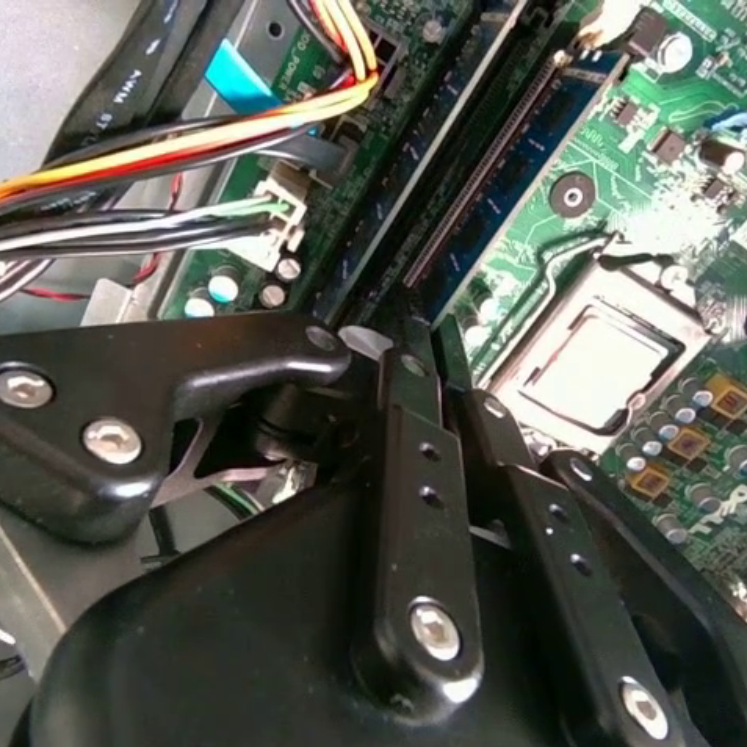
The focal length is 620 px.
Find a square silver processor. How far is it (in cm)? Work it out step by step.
Pixel: (611, 345)
Opposite edges: (530, 426), (662, 291)
Size in pixels = sqrt((662 - 530)^2 + (426 - 291)^2) = 189 px
Actual size: about 5.5 cm
Distance from the camera = focal length * actual size / size in pixels = 620 * 5.5 / 189 = 18.0 cm
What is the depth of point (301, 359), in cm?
11.0
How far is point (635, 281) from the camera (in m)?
0.171
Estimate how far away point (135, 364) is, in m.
0.089
